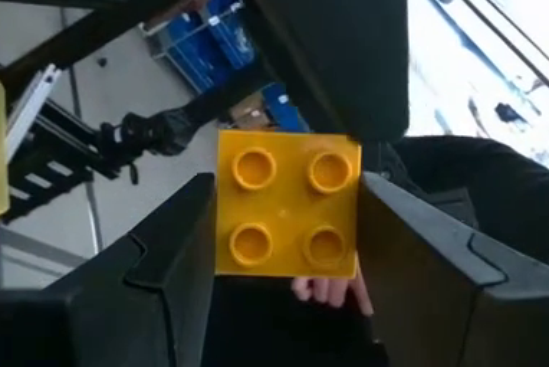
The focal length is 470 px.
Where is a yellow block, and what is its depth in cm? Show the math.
Position in the image: (288, 206)
Endpoints: (283, 276), (290, 132)
Apparent span = sqrt((290 - 283)**2 + (276 - 132)**2) = 144 px
Actual span ~ 3.2 cm
Depth = focal length * actual span / apparent span = 470 * 3.2 / 144 = 10.4 cm
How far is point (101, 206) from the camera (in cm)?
252.0
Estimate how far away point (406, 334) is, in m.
0.076
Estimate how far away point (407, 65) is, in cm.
9.4
